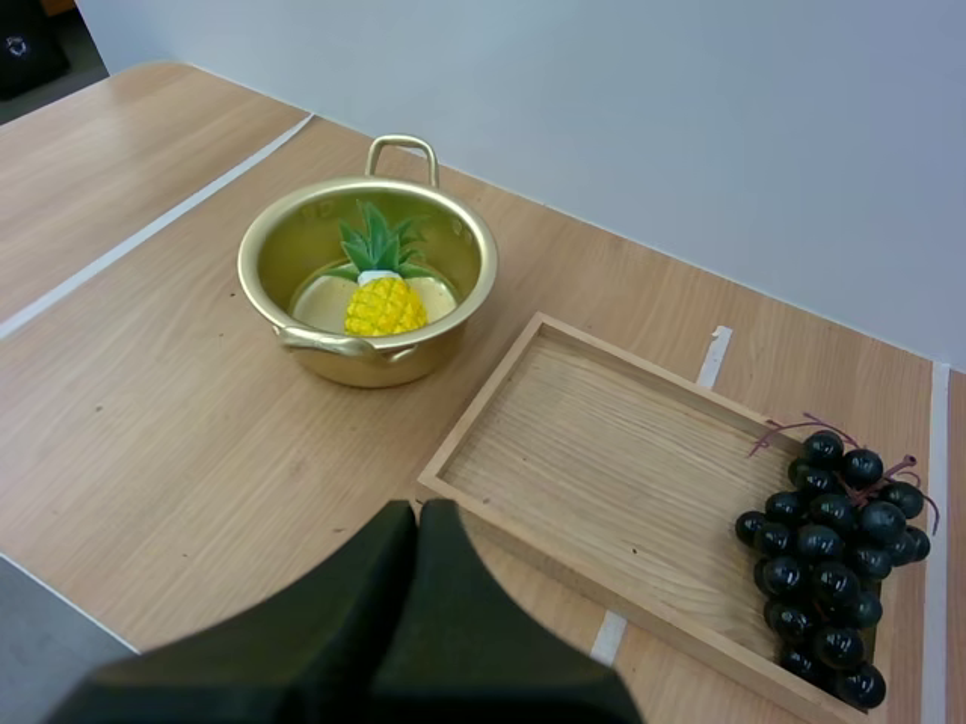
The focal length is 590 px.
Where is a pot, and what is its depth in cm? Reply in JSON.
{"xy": [387, 362], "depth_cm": 35.0}
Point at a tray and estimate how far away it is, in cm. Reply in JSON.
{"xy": [604, 451], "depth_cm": 37.9}
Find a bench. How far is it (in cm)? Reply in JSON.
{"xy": [150, 439], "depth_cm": 36.5}
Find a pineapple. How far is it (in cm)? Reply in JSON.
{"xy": [384, 302], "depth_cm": 37.8}
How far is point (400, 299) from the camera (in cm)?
38.2
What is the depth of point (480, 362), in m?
0.426
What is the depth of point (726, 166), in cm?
44.1
